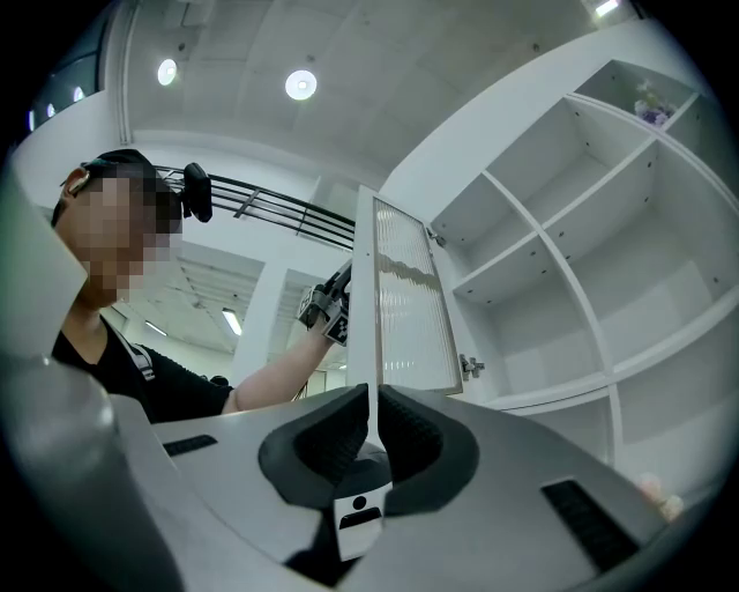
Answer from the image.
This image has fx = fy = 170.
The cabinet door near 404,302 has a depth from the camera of 38.4 cm.
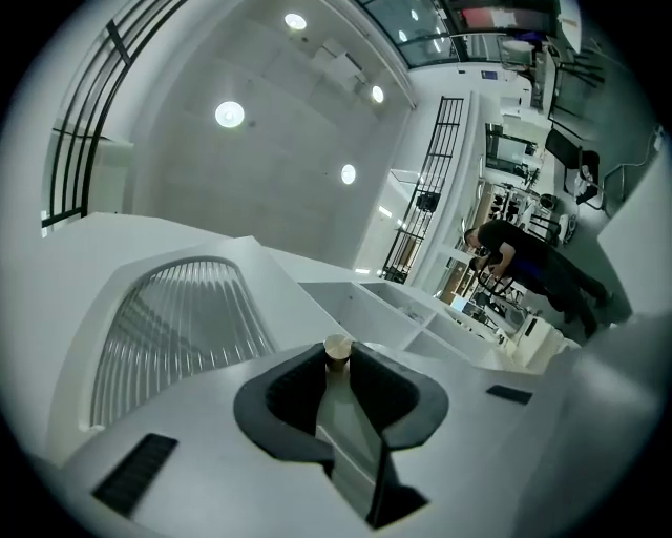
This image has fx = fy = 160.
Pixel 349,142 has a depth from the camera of 488.8 cm.
